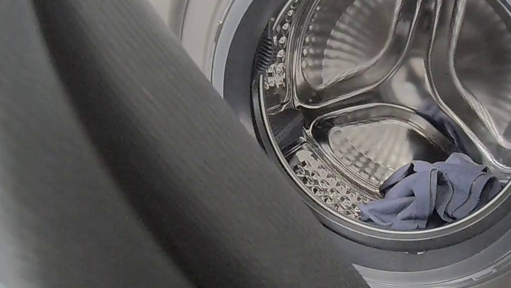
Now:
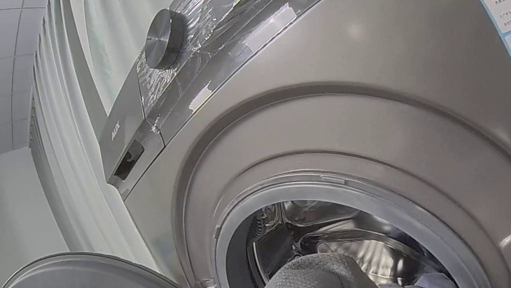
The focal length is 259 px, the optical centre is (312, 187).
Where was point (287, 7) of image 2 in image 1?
out of view
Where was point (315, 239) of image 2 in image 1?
[328, 122]
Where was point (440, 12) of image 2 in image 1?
out of view
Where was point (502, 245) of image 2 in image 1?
out of view
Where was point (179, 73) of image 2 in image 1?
out of view
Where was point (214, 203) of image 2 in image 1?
out of view
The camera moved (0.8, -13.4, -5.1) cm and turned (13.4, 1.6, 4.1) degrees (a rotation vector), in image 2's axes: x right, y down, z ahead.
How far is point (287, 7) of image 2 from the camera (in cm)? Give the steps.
In image 1: out of view, so can't triangulate
Depth ≈ 15.8 cm
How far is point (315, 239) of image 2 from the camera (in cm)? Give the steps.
In image 1: (328, 122)
Lens distortion: small
Without the rotation = (328, 122) rotated by (-13.4, -1.6, -4.1) degrees = (318, 183)
Disparity in y = 183 - 239 = -56 px
Pixels from centre = 183 - 187 = -4 px
Depth = (focal length · move down - pixels from centre · move ahead) / disparity = (259 · (-13.4) - (-4) · (-5.1)) / (-56) = (-3470.6 - 20.4) / (-56) = -3491 / (-56) = 62.3 cm
